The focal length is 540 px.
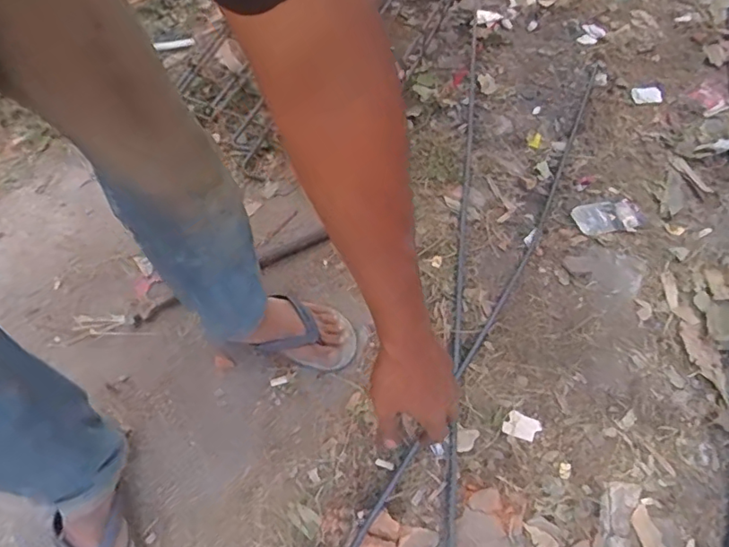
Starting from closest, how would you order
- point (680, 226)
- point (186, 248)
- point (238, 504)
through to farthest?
1. point (186, 248)
2. point (238, 504)
3. point (680, 226)

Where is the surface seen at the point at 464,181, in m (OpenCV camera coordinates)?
(0.205, -0.186, 1.074)

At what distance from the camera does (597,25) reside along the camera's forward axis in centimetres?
139.0

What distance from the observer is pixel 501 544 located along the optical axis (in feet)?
2.366

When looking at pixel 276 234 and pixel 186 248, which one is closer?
pixel 186 248

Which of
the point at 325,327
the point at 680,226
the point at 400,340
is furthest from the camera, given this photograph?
the point at 680,226

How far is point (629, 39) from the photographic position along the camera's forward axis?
4.344 feet

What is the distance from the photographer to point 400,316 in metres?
0.422

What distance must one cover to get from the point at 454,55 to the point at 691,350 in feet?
2.920

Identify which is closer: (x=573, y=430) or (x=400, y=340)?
(x=400, y=340)

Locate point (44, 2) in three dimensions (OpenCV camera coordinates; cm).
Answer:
(-23.9, -20.4, 42.3)

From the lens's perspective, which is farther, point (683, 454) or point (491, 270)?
point (491, 270)

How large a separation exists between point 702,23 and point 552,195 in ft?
2.588

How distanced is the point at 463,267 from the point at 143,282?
57.3 centimetres

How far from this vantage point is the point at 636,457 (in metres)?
0.793

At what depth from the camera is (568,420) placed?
2.722ft

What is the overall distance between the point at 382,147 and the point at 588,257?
755mm

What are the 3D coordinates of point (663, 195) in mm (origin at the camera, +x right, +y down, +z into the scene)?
(609, -158, 1049)

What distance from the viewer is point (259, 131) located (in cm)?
115.3

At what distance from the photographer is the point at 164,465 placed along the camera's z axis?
81.9 cm

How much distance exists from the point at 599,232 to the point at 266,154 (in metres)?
0.689

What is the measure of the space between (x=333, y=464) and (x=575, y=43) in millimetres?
1189

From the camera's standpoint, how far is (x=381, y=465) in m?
0.788
